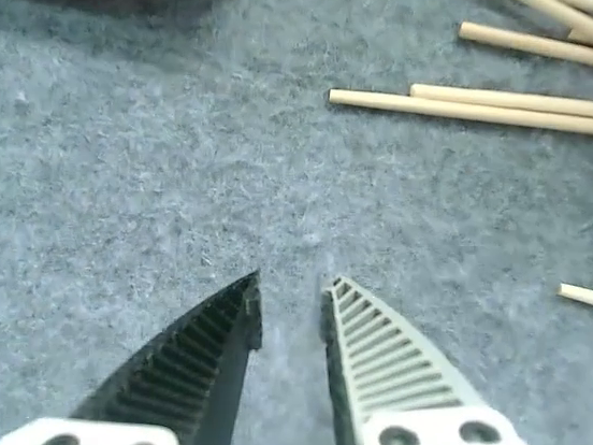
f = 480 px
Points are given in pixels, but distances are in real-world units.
1. Checking: how far is the point at (373, 363) from the point at (535, 4)?
I'd say 157 mm.
2. How far into the scene is the point at (351, 203), counting from the camera?
That's 184 mm.
3. how far away is the point at (373, 363) from the camera in this shot
I'd estimate 98 mm.
4. how far is the point at (131, 119) from the point at (95, 194) in real life
Roughly 33 mm.
5. What's the range from the camera to the point at (131, 119)?
That's 192 mm.
